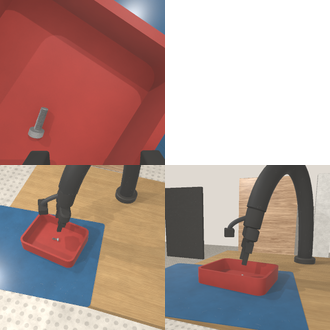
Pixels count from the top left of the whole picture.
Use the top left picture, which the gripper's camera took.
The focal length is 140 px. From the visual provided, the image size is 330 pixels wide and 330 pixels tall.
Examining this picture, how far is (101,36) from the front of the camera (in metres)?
0.119

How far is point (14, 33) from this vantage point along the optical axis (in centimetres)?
12.1

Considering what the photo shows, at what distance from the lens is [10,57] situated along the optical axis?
121mm

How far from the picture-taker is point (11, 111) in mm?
121

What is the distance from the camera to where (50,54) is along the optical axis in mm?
120

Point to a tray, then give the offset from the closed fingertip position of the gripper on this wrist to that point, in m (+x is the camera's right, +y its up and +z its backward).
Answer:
[63,71], offset (-0.023, 0.054, -0.041)

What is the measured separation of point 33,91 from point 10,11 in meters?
0.069

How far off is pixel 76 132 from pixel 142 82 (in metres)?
0.071

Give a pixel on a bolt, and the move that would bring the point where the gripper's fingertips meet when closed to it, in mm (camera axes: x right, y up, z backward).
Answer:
(37, 128), offset (-42, 9, -33)

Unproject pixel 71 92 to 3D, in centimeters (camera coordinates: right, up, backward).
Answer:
(-0.9, -0.9, -11.9)

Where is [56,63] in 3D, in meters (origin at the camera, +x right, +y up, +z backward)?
(-0.022, 0.016, -0.120)

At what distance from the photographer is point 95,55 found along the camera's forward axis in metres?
0.119

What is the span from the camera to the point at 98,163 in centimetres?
11.8

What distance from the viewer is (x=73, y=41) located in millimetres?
119
